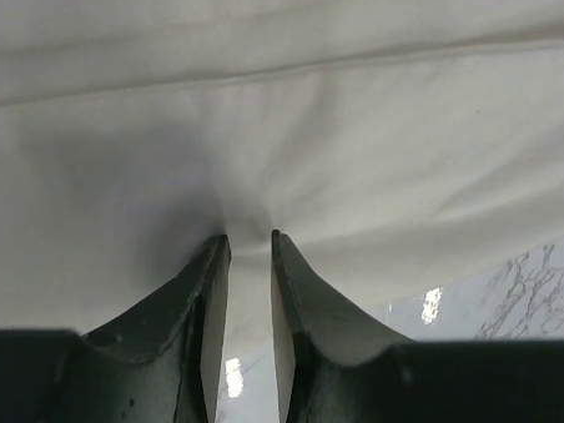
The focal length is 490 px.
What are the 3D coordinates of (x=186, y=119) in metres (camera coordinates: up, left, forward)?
(0.024, 0.025, 0.127)

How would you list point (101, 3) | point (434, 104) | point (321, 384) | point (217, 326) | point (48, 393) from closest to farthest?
point (48, 393), point (321, 384), point (101, 3), point (217, 326), point (434, 104)

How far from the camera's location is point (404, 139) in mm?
162

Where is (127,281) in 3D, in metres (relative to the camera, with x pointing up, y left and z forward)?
(-0.021, 0.046, 0.145)

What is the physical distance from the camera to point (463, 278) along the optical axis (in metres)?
0.219

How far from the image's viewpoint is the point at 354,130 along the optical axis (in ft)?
0.499

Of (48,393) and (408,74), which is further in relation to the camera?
(408,74)

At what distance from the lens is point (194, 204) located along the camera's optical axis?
0.141 m

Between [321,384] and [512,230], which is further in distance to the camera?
[512,230]

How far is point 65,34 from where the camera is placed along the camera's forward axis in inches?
4.13

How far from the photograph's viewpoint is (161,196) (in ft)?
0.445

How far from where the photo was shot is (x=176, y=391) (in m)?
0.073

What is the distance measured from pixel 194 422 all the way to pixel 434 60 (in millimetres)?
122

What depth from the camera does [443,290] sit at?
21.7cm

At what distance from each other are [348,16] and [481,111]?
0.217ft

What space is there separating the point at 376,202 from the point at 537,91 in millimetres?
71

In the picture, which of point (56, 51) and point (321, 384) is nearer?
point (321, 384)

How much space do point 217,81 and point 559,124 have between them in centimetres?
14.0

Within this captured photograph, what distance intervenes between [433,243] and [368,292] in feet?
0.105

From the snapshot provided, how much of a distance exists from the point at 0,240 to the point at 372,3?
118 mm

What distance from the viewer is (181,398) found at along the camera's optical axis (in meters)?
0.078

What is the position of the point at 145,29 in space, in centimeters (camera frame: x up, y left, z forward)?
(4.3, 3.2, 11.2)

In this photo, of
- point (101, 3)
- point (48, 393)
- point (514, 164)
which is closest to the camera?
point (48, 393)
